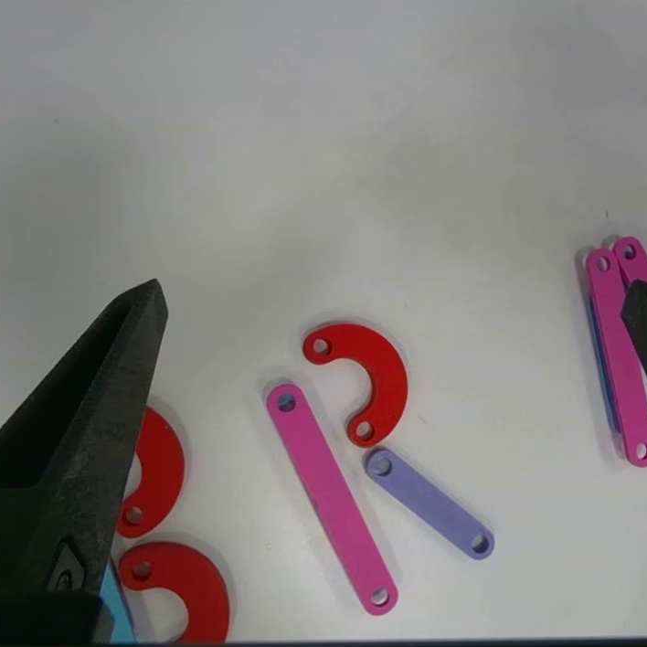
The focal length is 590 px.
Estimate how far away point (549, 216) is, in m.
0.354
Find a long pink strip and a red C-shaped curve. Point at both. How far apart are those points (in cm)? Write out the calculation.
Long pink strip: at (604, 277), depth ≈ 34.7 cm
Red C-shaped curve: at (341, 341), depth ≈ 31.9 cm
Gap across the image ≈ 15.9 cm
Depth gap = 34.7 − 31.9 = 2.8 cm
Straight-line distance = √(gap across the image² + depth gap²) = √(15.9² + 2.8²) = 16.1 cm
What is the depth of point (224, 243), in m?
0.314
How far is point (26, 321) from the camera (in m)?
0.292
